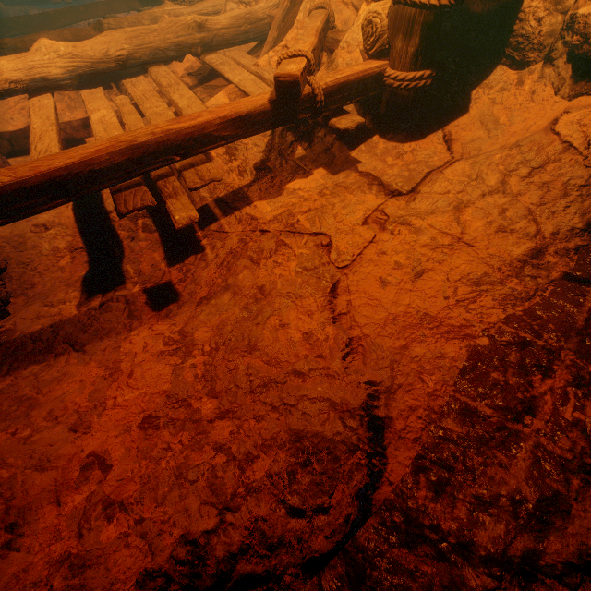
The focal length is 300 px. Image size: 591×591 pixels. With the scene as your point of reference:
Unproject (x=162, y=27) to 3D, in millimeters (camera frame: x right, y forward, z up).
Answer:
(-1589, 3543, 3216)

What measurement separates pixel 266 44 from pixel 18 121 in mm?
3402

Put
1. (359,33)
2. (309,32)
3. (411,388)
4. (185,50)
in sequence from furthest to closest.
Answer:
1. (185,50)
2. (359,33)
3. (309,32)
4. (411,388)

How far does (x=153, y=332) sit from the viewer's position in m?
1.89

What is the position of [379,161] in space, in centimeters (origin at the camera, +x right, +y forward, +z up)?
(76, 267, 122)

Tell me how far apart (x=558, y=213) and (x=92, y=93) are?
4556 mm

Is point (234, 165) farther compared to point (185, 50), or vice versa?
point (185, 50)

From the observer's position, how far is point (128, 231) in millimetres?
2924

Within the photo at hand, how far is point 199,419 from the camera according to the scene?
4.47 feet

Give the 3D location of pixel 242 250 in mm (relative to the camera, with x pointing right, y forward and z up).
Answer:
(-416, 2312, 350)

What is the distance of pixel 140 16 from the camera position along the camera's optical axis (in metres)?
4.14

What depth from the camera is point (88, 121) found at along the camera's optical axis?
4129 mm

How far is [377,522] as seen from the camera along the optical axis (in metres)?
1.07

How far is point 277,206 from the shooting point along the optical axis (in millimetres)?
2568

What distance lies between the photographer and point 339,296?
1836mm

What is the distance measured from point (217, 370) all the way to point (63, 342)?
1.15 metres

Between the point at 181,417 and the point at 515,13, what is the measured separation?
3566 mm

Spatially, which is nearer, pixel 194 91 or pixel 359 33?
pixel 359 33

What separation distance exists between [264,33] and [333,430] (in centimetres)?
501

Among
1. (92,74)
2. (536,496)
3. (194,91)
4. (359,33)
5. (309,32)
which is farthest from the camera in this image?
(194,91)

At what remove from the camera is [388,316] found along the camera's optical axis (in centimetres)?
168

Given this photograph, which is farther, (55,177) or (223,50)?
(223,50)

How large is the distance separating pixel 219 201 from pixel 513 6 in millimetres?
2749
